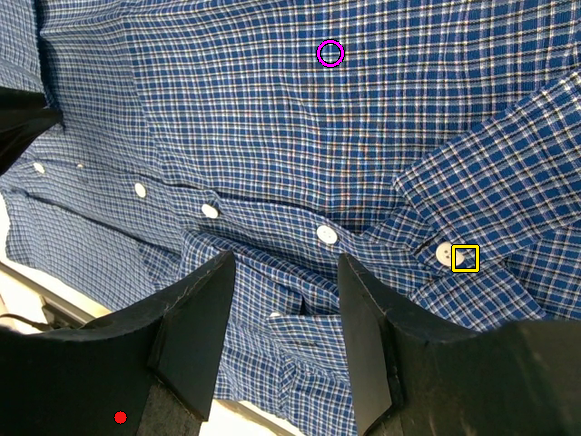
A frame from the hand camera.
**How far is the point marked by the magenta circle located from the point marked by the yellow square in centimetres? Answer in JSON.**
{"answer_cm": 11.5}

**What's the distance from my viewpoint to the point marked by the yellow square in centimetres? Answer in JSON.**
{"answer_cm": 16.2}

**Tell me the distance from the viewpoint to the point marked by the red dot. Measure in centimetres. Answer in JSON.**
{"answer_cm": 6.2}

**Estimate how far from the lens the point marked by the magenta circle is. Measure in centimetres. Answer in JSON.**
{"answer_cm": 17.0}

